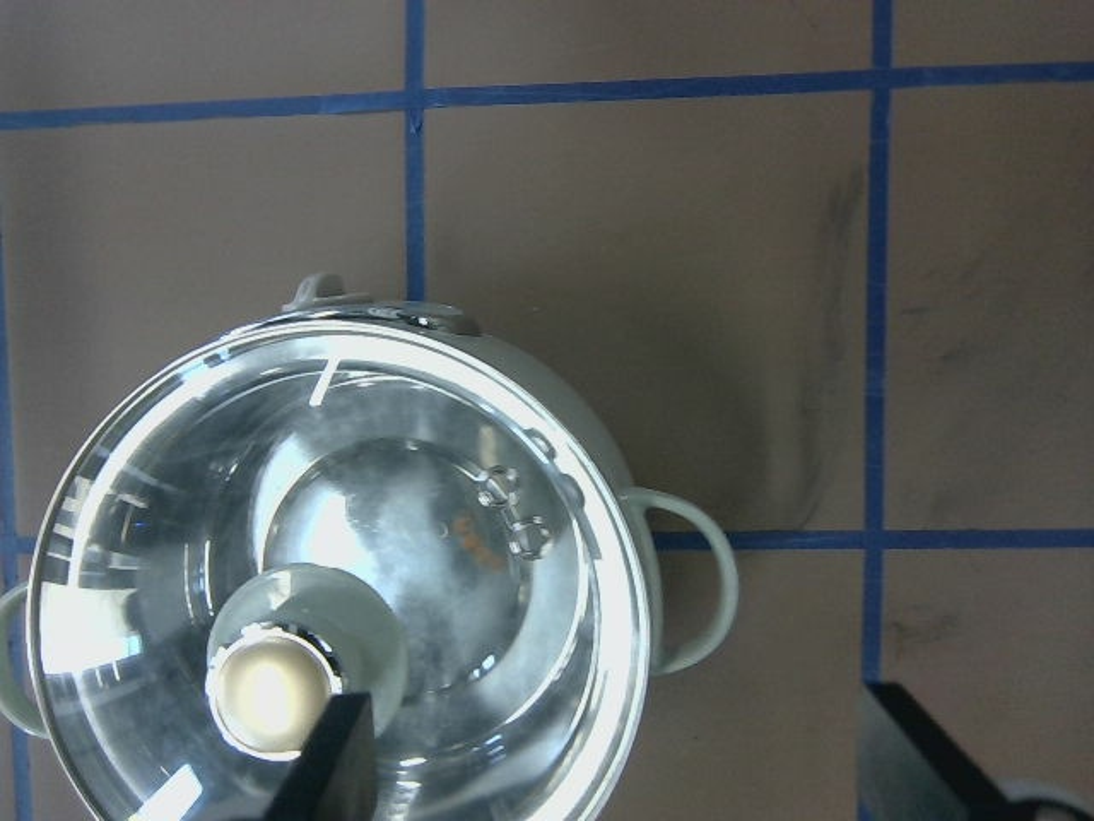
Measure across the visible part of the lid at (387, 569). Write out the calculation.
Real size ≈ 22.7 cm
Endpoints: (35, 569), (638, 569)
Size in the image = 638 − 35 = 603 px
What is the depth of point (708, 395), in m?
0.416
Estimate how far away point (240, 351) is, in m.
0.294
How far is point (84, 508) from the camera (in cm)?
30.0
